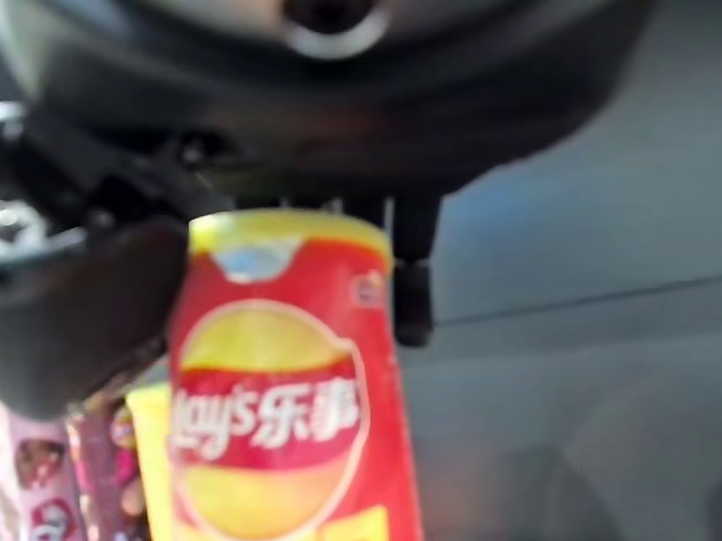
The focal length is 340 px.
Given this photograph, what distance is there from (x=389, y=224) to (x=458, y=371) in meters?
0.269

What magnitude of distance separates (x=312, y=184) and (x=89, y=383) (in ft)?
0.263

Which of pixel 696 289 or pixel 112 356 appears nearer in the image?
pixel 112 356

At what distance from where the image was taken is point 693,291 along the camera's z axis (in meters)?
0.257

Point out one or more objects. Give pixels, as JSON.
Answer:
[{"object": "red can", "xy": [287, 397]}]

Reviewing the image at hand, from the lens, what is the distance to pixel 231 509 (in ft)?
0.260

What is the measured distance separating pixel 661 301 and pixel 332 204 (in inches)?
11.66

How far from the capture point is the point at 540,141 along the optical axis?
6.3cm

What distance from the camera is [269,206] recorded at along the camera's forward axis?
9.5 cm

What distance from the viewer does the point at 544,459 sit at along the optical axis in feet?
0.987

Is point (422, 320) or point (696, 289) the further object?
point (696, 289)

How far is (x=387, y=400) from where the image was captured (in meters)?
0.094

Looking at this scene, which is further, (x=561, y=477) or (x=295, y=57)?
(x=561, y=477)

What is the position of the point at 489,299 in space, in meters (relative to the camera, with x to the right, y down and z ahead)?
(0.125, 0.028, 0.338)

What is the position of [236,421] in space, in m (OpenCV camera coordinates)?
(-0.030, 0.036, 0.081)

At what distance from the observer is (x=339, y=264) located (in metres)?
0.088

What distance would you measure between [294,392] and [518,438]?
12.15 inches

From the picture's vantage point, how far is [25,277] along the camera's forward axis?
73 mm
